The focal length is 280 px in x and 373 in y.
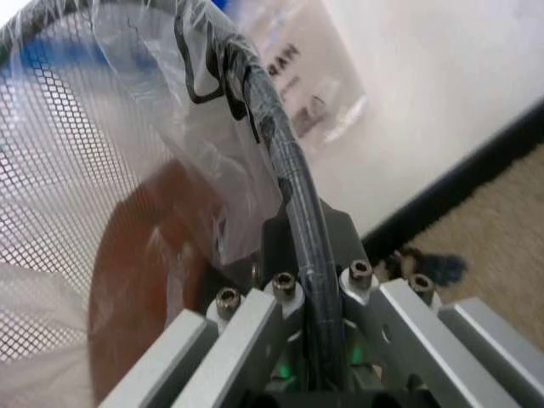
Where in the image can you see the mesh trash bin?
[51, 162]

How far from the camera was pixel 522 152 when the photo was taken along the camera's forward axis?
1.305 feet

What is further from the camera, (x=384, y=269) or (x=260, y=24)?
(x=384, y=269)

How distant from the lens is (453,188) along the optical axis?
0.419 m

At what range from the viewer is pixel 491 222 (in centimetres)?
38.3

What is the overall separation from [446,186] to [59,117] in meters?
0.472

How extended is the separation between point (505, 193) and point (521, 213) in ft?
0.113

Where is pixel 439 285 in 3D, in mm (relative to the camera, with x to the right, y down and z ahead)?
(240, 83, 384)

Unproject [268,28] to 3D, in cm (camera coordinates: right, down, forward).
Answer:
(-0.1, -16.8, 34.6)

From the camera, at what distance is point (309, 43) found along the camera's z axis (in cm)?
35.1

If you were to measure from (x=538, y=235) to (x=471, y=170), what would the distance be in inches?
4.03

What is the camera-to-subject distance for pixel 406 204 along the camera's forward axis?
0.433 m

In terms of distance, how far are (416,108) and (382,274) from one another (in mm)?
202

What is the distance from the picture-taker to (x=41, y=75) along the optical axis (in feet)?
0.466

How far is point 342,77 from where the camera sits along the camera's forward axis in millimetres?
363

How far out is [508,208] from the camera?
1.242ft

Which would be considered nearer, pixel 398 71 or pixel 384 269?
pixel 398 71

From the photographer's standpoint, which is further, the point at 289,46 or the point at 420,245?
the point at 420,245
